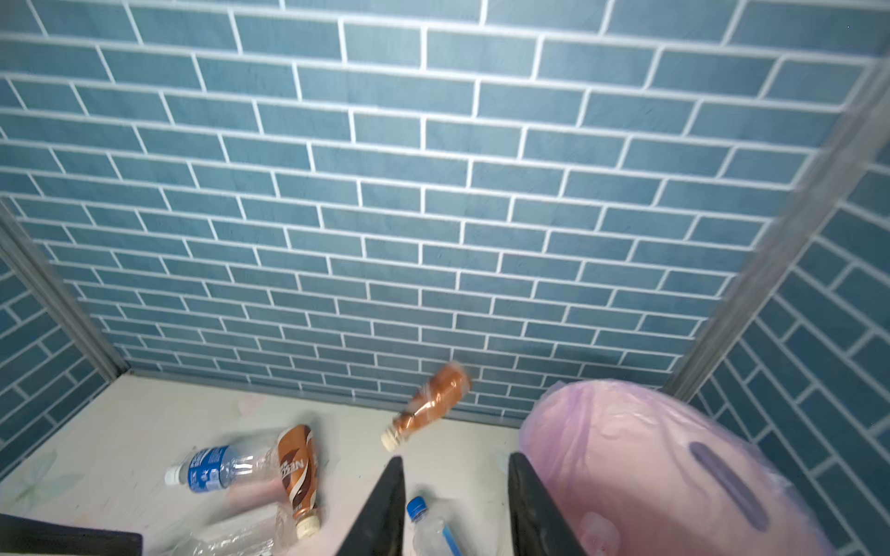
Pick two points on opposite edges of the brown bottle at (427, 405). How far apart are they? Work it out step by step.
Actual size ~ 21.0 cm
Edges: (384, 446), (465, 371)
Size in pixels = sqrt((465 - 384)**2 + (446 - 371)**2) = 110 px
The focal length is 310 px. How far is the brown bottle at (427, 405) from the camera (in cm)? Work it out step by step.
Depth = focal length * actual size / size in pixels = 310 * 21.0 / 110 = 59.2 cm
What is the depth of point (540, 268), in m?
0.500
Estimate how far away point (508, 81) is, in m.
0.363
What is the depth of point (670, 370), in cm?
59.6
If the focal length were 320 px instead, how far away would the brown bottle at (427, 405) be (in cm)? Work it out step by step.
Depth = focal length * actual size / size in pixels = 320 * 21.0 / 110 = 61.1 cm
